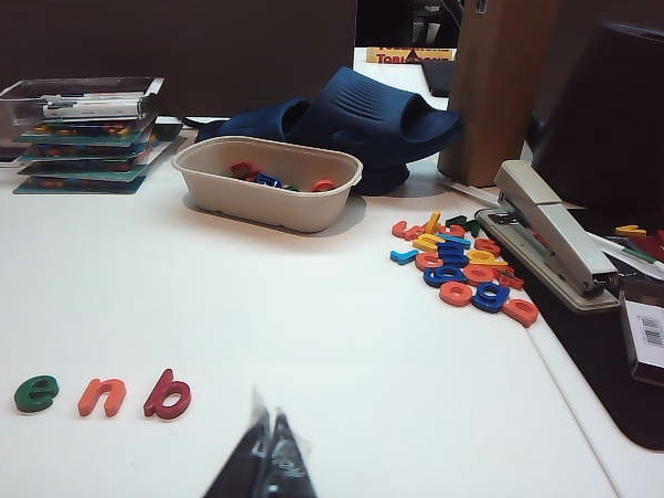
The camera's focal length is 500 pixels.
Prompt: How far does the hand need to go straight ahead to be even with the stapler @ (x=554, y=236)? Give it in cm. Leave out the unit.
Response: 27.8

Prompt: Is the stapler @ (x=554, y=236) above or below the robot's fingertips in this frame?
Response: above

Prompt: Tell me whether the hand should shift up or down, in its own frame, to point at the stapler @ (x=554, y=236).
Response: down

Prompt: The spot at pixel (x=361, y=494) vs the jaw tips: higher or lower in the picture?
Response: lower

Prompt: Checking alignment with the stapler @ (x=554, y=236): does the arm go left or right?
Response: right

